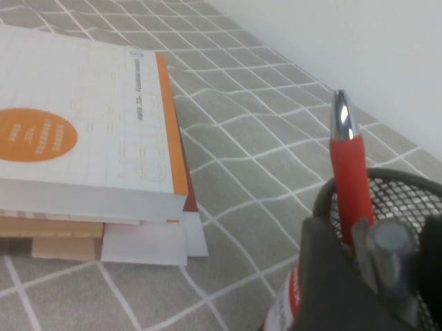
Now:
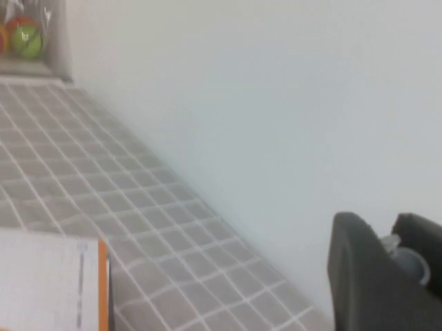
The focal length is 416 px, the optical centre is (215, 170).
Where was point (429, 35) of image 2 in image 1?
out of view
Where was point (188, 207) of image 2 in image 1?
[256, 52]
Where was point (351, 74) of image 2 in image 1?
out of view
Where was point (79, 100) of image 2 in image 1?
out of view
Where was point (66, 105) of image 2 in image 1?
out of view
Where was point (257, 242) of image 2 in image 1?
[344, 84]
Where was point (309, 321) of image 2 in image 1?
[415, 162]
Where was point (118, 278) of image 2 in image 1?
[182, 104]
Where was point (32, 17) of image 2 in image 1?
out of view
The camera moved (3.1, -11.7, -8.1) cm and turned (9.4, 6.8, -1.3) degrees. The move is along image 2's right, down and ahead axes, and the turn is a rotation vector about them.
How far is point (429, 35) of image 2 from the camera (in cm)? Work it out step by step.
Match in image 1: out of view, so can't triangulate
Estimated depth ≈ 37.9 cm
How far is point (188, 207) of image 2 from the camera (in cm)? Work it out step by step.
Match in image 1: (256, 52)
Lens distortion: small
Corrected for the turn = (256, 52) rotated by (-9.4, -6.8, 1.3) degrees = (208, 124)
Disparity in y = 124 - 207 = -83 px
Pixels from centre = 124 - 170 = -46 px
Depth = (focal length * move down - pixels from centre * move ahead) / disparity = (416 * (-11.7) - (-46) * (-8.1)) / (-83) = (-4867.2 - 372.6) / (-83) = -5239.8 / (-83) = 63.1 cm
